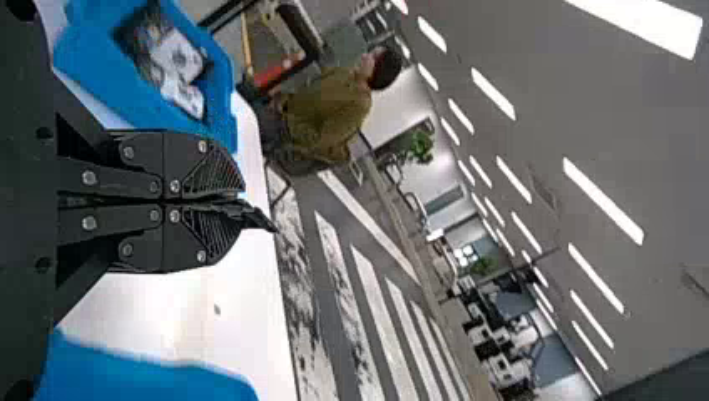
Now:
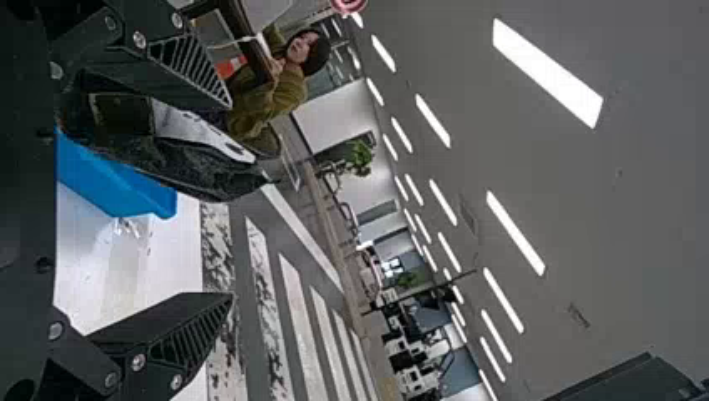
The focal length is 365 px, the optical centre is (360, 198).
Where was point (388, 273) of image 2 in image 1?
[462, 261]
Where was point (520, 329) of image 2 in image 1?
[620, 309]
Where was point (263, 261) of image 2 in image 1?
[336, 252]
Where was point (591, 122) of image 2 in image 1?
[687, 52]
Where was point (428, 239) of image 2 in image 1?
[502, 222]
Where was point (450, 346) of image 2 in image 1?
[539, 333]
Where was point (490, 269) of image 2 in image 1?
[576, 245]
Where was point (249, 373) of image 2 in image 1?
[334, 359]
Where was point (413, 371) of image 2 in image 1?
[501, 360]
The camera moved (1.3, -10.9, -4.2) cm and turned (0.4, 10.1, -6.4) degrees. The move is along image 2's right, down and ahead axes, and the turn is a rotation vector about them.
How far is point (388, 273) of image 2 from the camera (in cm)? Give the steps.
Match in image 1: (462, 261)
Lens distortion: small
Corrected for the turn = (462, 261) rotated by (-0.4, -10.1, 6.4) degrees = (388, 269)
Shift in y = 269 - 273 = -4 px, too small to triangulate
Depth: about 840.4 cm
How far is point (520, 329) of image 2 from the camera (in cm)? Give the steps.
Match in image 1: (620, 309)
Lens distortion: small
Corrected for the turn = (620, 309) rotated by (-0.4, -10.1, 6.4) degrees = (521, 323)
Shift in y = 323 - 329 = -6 px, too small to triangulate
Depth: about 583.2 cm
